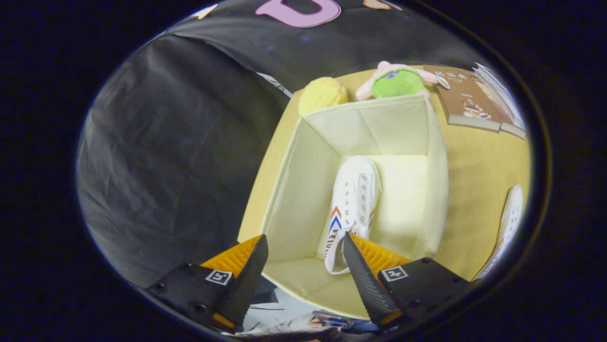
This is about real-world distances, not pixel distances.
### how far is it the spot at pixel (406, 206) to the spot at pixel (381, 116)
0.179 m

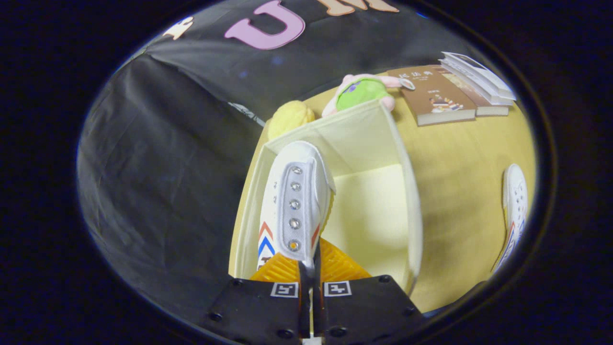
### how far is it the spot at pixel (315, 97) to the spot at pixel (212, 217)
0.697 m

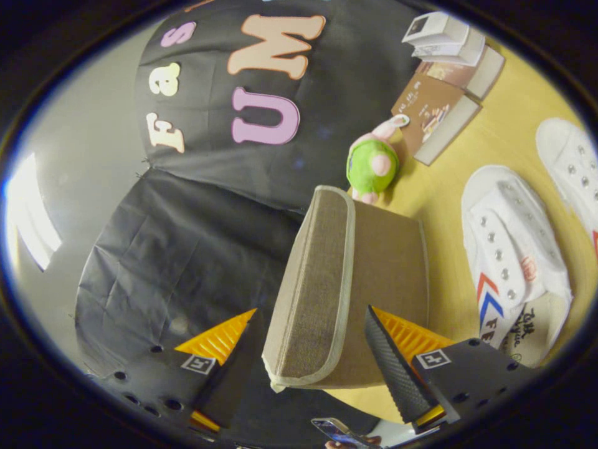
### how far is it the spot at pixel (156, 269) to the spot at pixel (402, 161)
1.074 m

